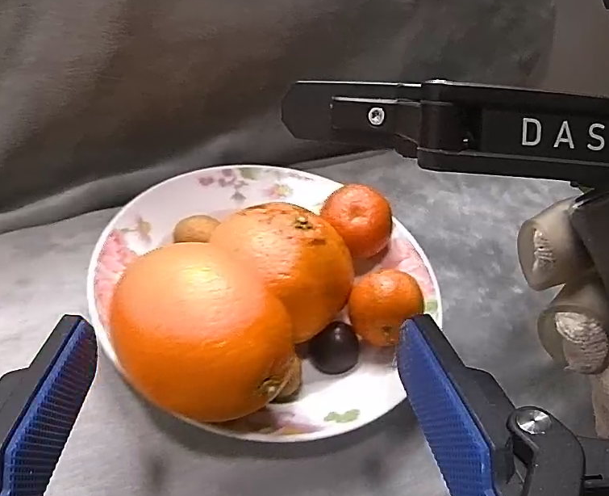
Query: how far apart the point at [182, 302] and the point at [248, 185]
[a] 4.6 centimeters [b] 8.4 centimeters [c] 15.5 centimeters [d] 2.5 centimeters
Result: [c] 15.5 centimeters
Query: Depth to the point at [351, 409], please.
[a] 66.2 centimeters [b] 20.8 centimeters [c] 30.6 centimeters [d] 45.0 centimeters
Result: [b] 20.8 centimeters
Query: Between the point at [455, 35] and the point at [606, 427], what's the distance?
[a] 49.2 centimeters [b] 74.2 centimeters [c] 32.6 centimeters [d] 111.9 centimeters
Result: [c] 32.6 centimeters
